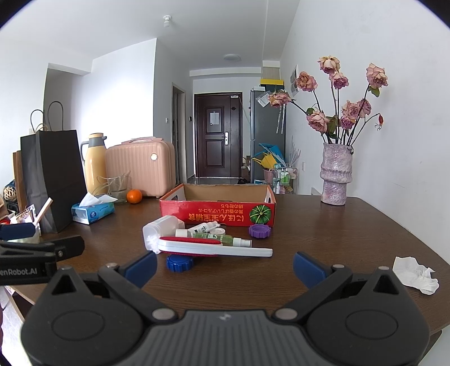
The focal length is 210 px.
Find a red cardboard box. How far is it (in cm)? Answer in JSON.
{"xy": [239, 205], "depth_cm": 55.6}
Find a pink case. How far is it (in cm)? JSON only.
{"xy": [149, 158], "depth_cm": 79.5}
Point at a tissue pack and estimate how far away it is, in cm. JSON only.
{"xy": [86, 215], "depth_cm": 56.1}
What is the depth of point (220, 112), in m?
4.748
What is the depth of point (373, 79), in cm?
44.1
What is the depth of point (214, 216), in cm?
57.5
